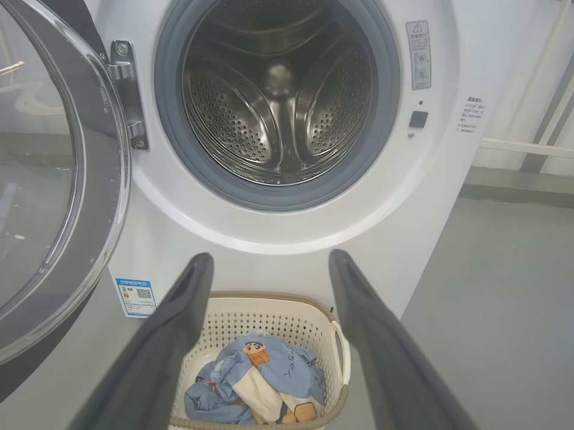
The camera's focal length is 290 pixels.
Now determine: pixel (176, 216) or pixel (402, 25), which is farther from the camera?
pixel (176, 216)
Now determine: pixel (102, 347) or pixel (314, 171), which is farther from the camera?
pixel (102, 347)
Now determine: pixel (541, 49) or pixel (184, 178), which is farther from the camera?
pixel (541, 49)
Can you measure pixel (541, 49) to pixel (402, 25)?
117.7 cm
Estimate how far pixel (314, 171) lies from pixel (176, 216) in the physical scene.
23.1 cm
